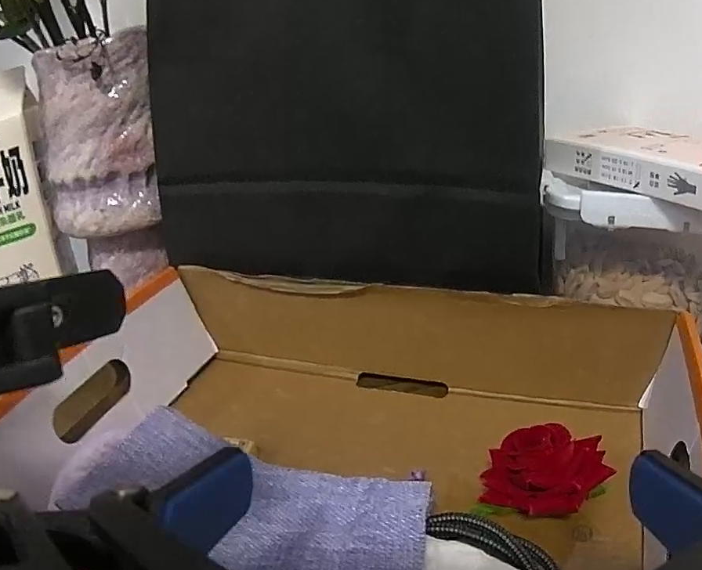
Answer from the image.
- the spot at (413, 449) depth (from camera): 31.4 centimeters
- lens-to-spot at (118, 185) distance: 40.2 centimeters
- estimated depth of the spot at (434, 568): 20.1 centimeters
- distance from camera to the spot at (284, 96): 33.7 centimeters
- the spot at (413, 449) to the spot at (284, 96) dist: 21.8 centimeters
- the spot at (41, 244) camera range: 42.6 centimeters
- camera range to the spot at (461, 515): 23.6 centimeters
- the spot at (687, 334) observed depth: 25.6 centimeters
